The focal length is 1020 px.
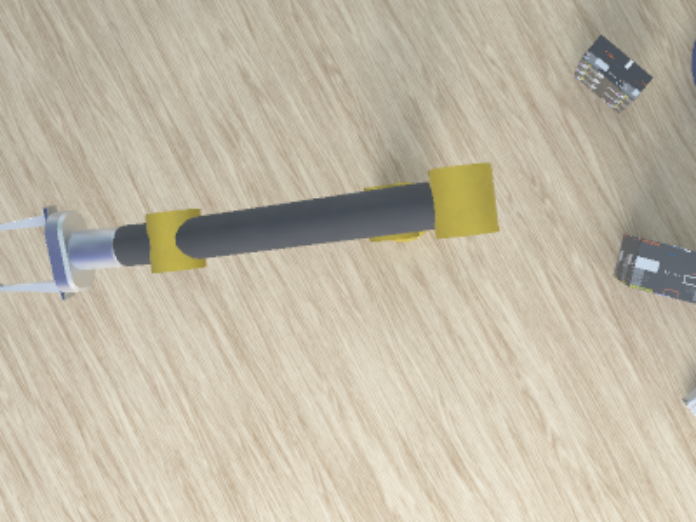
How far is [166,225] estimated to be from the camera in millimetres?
1195

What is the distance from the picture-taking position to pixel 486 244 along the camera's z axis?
144.9 cm

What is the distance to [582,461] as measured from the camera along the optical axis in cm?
144.3

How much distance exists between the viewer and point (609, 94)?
52.28 inches

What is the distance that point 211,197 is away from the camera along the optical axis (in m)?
1.51

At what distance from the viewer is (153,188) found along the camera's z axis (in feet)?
5.00
